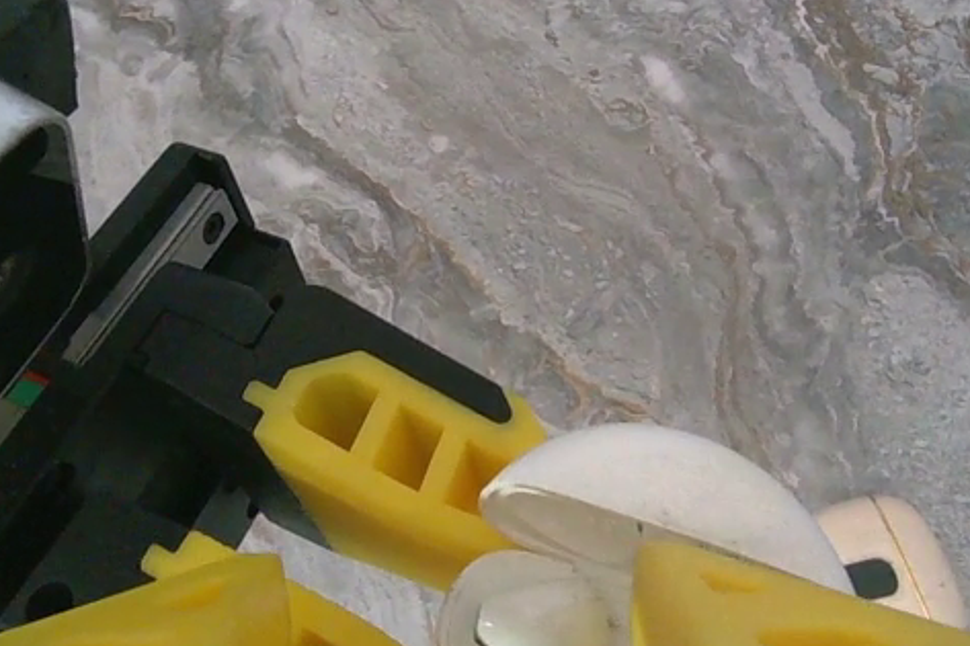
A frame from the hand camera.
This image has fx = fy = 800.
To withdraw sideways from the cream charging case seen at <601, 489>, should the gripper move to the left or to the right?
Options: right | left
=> left
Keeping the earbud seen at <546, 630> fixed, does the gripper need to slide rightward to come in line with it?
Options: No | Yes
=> Yes
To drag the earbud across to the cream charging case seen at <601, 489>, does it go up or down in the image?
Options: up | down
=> up
